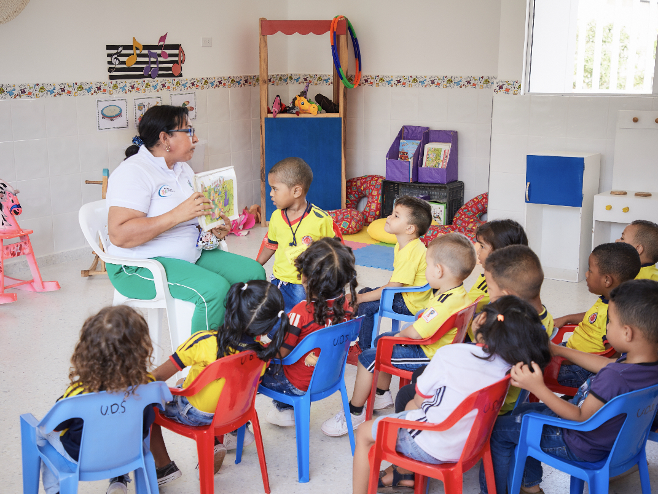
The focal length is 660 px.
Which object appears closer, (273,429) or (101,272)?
(273,429)

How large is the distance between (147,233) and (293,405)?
0.97 meters

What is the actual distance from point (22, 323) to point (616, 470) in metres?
3.31

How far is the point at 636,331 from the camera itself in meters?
1.87

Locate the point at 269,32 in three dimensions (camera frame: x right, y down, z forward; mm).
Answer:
(-563, -2018, 6254)

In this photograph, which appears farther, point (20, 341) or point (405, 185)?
point (405, 185)

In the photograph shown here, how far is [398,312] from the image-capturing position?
9.63 ft

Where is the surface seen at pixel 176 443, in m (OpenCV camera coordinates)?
(-0.61, 0.78, 2.62)

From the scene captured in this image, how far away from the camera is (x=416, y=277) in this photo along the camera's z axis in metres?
2.88

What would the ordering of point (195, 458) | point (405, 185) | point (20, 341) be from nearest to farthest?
point (195, 458), point (20, 341), point (405, 185)

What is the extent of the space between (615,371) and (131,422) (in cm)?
133

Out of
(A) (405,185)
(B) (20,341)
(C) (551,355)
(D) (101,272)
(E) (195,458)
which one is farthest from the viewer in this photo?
(A) (405,185)

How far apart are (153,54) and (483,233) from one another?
3.92m

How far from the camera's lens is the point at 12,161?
4.77m

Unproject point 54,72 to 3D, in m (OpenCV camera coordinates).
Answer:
(-2.07, -1.31, 4.94)

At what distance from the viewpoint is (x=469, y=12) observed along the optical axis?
6068 millimetres

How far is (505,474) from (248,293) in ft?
3.24

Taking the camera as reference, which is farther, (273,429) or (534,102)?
(534,102)

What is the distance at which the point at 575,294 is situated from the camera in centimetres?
454

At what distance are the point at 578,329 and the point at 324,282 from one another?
95 centimetres

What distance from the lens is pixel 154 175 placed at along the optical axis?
9.30 feet

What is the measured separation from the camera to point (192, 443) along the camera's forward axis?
8.63ft

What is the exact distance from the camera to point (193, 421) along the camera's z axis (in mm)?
2053
